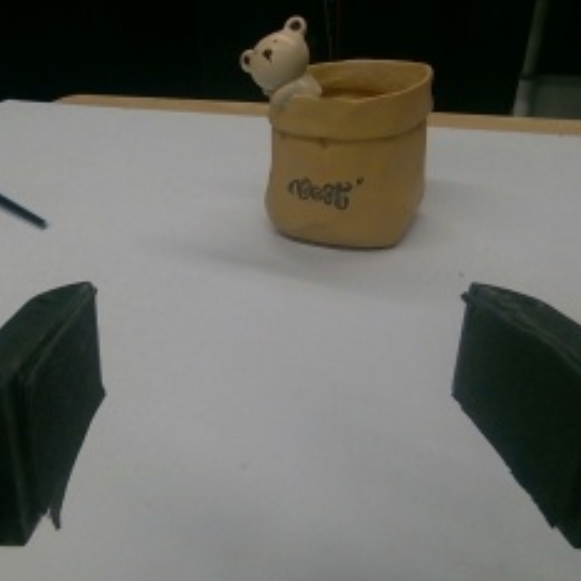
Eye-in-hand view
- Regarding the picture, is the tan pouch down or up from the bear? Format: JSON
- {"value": "down"}
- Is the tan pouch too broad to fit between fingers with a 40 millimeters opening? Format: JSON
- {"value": true}
